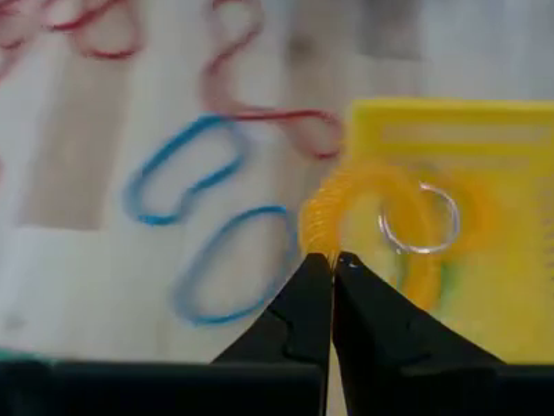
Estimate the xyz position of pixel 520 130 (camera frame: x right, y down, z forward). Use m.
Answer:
(0.110, -0.035, 0.198)

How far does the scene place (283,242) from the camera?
9.11 inches

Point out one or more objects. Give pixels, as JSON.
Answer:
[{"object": "small metal ring", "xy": [422, 219]}]

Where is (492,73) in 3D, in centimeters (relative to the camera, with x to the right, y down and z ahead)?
(12.6, -7.8, 25.5)

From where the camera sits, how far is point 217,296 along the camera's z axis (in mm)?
225

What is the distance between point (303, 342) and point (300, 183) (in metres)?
0.180

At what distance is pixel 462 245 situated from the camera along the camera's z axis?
222mm

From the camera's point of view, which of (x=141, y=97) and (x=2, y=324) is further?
(x=141, y=97)

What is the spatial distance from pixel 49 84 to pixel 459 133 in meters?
0.228

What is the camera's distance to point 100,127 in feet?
0.827

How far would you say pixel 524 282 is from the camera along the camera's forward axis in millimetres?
219

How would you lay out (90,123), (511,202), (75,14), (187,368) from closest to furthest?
1. (187,368)
2. (511,202)
3. (90,123)
4. (75,14)

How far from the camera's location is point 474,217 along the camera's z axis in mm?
225

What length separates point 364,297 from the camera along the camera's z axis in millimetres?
78

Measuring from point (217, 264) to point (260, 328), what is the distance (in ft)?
0.540

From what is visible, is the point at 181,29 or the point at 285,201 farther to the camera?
the point at 181,29

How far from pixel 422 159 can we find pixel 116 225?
16.1 cm

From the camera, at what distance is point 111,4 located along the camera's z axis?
276 millimetres
